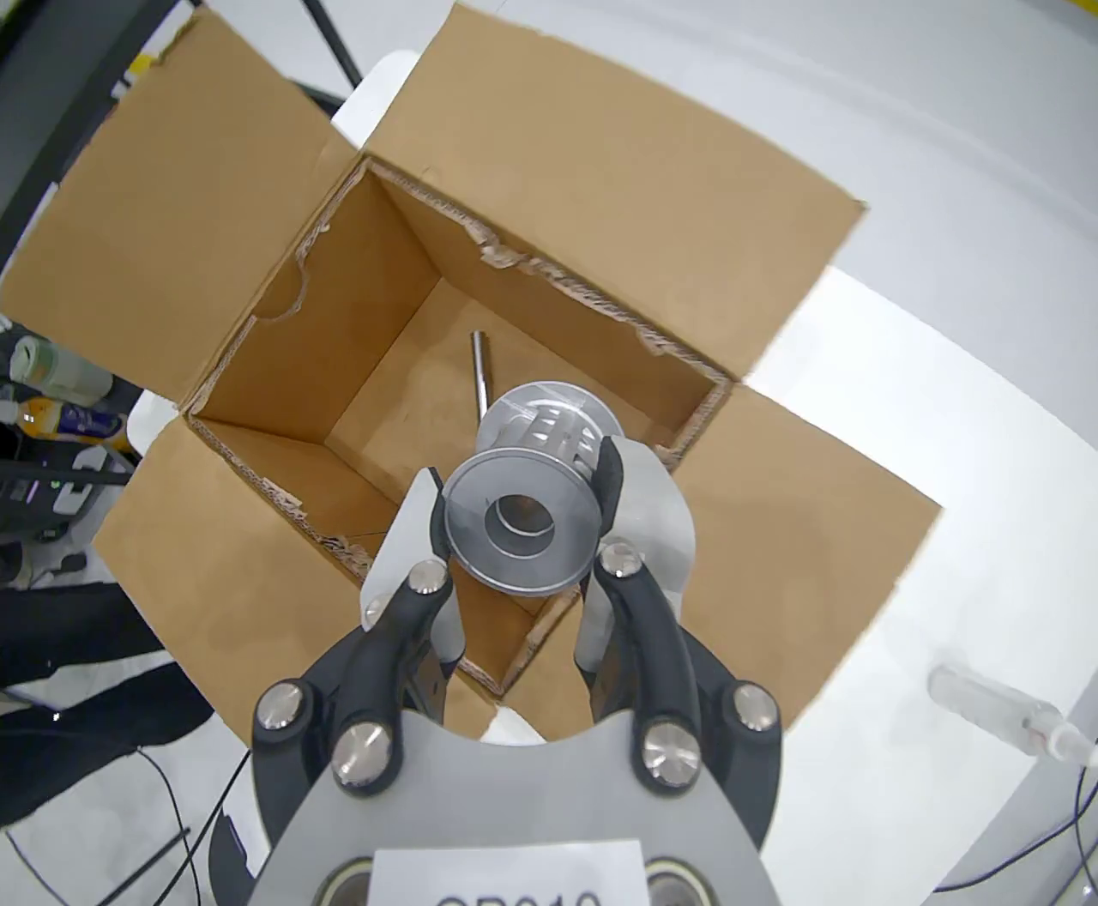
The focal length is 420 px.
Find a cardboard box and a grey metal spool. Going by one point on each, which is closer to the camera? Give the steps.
Cardboard box: at (292, 284), depth ≈ 31.0 cm
Grey metal spool: at (524, 517), depth ≈ 12.3 cm
Comparison: 12.3 < 31.0
Answer: grey metal spool
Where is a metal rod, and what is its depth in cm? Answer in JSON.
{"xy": [478, 335], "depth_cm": 40.8}
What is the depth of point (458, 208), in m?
0.282
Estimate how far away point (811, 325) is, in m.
0.385
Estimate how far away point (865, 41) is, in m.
1.055
